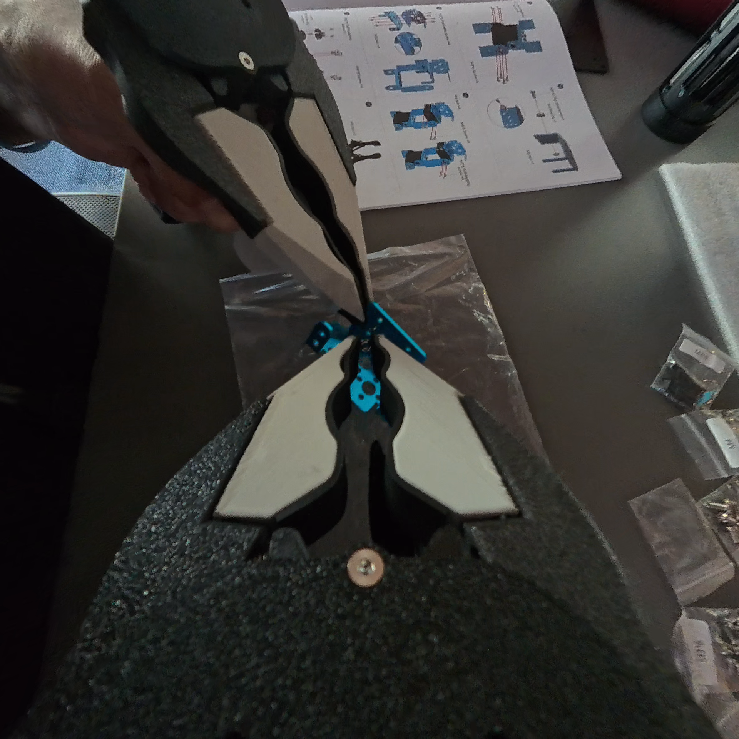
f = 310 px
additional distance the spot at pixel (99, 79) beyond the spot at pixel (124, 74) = 3 centimeters.
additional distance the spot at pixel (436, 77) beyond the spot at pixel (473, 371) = 6 centimeters.
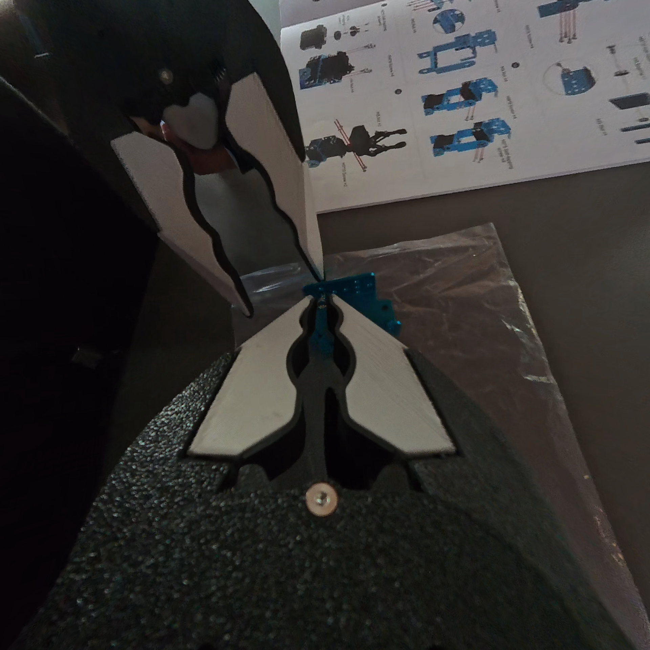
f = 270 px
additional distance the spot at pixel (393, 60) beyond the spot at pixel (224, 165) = 5 centimeters.
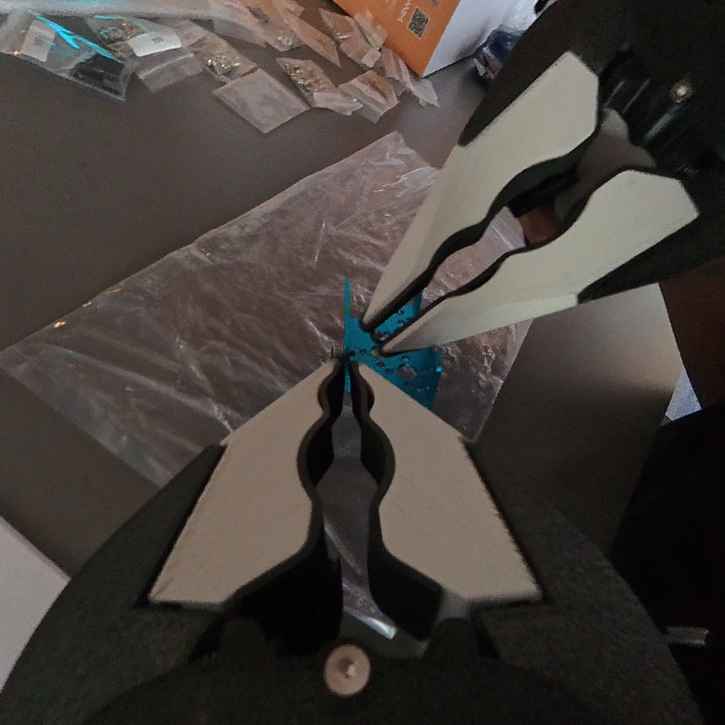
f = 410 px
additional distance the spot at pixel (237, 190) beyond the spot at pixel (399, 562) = 17 centimeters.
